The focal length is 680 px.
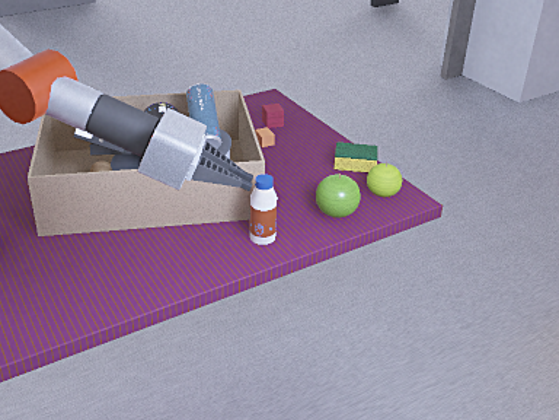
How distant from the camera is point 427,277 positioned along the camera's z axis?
2.091 meters

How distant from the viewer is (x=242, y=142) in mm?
1427

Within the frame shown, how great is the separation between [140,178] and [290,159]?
381 millimetres

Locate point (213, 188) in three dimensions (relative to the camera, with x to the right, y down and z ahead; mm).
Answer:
(-116, -37, 1194)

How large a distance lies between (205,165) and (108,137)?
4.47 inches

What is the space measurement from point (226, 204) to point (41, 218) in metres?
0.321

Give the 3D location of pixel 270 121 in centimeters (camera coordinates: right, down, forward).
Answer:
(-2.2, -19.8, 153.3)

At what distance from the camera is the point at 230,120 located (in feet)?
4.774

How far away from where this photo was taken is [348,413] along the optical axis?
1.667m

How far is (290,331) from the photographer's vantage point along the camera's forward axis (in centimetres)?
188.0

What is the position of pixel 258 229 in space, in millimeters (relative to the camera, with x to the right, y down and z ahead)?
(-36, 33, 1171)

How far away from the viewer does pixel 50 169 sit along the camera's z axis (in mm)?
1329

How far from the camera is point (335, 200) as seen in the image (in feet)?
3.986

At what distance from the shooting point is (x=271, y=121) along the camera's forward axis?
5.034 ft

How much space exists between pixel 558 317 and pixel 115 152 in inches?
54.21

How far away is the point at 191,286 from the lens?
1.090 m
